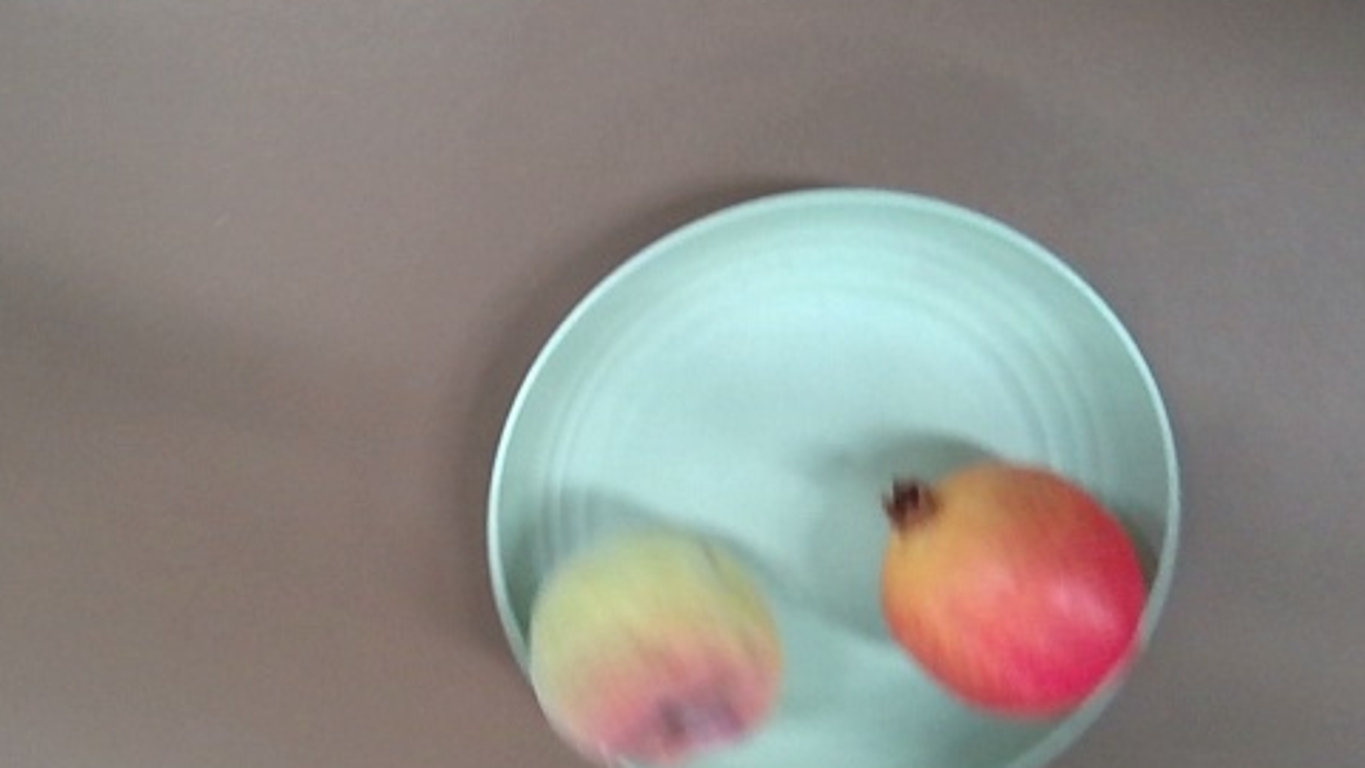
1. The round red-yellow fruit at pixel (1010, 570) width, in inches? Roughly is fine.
3 inches
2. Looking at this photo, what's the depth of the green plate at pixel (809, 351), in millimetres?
367 millimetres
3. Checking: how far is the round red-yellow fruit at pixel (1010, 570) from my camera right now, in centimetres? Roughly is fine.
32 centimetres
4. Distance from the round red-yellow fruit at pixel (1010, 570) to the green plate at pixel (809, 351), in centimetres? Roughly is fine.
10 centimetres
